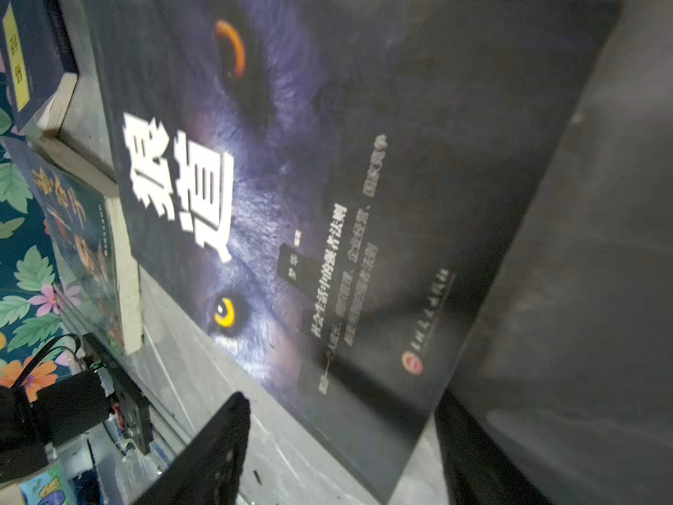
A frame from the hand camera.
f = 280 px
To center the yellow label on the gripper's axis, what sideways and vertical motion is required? 31.8 cm left, 13.8 cm up
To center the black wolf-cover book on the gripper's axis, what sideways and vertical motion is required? 0.0 cm left, 7.5 cm up
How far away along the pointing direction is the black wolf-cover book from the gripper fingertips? 2.3 cm
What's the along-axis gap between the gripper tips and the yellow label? 27.9 cm
